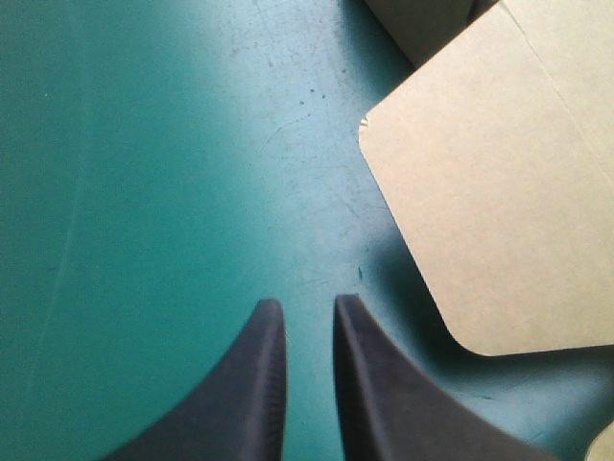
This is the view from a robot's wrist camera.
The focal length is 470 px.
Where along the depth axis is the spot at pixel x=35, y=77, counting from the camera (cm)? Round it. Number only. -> 40
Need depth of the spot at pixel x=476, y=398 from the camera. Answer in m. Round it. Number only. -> 0.24
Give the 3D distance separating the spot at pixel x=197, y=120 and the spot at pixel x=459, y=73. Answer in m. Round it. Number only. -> 0.21
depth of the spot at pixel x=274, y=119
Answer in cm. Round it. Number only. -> 35
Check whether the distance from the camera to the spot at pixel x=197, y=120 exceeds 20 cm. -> yes
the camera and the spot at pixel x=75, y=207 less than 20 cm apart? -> no
